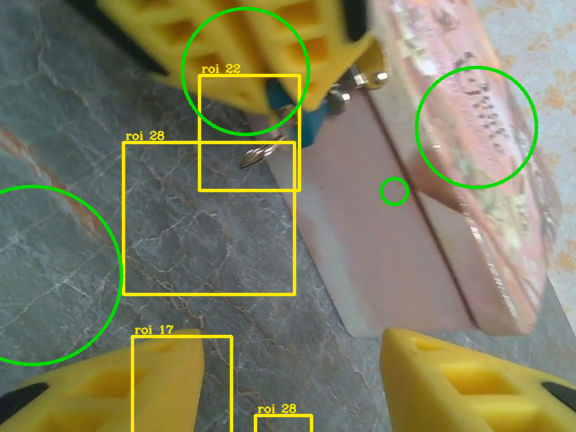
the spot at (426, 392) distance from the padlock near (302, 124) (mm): 80
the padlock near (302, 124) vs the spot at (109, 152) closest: padlock near (302, 124)
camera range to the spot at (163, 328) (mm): 127
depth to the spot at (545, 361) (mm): 380
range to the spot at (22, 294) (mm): 103
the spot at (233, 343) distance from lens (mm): 144
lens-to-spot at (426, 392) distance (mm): 65
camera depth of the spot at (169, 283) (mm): 134
